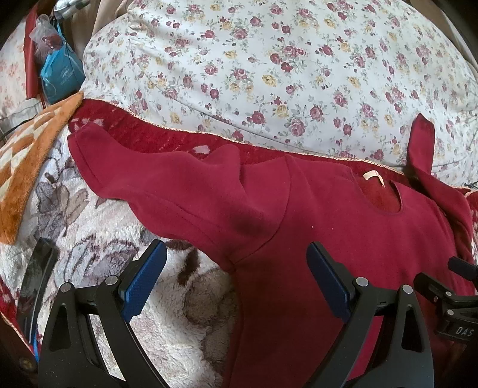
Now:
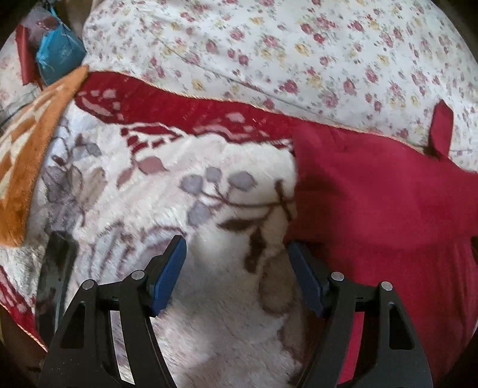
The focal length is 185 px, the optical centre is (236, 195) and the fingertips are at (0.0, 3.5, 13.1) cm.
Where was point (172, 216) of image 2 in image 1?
[127, 233]
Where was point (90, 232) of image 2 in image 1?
[70, 241]
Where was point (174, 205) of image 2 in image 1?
[130, 224]
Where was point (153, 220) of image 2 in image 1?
[114, 235]
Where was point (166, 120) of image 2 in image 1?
[144, 150]
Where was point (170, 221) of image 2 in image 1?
[125, 236]
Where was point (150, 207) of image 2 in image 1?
[115, 225]
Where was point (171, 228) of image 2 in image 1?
[125, 242]
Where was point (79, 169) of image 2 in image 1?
[67, 188]
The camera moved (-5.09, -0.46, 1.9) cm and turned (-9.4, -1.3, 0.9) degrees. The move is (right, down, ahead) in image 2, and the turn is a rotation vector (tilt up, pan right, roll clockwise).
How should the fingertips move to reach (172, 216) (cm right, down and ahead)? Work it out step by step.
Match in image 1: (127, 233)
Lens distortion: too large to triangulate
Depth: about 14.8 cm
Right of the camera: about -5.4 cm
Down from the camera: about 1.7 cm
Offset = (right, down, depth) - fingertips = (-5.4, 1.7, 14.8) - (0.0, 3.5, 13.1) = (-5.4, -1.8, 1.7) cm
Between the fingers? no
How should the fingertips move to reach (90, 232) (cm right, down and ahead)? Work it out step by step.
Match in image 1: (70, 241)
Lens distortion: too large to triangulate
Depth: about 15.3 cm
Right of the camera: about -16.0 cm
Down from the camera: about 4.0 cm
Offset = (right, down, depth) - fingertips = (-16.0, 4.0, 15.3) - (0.0, 3.5, 13.1) = (-16.0, 0.5, 2.2) cm
Between the fingers? no
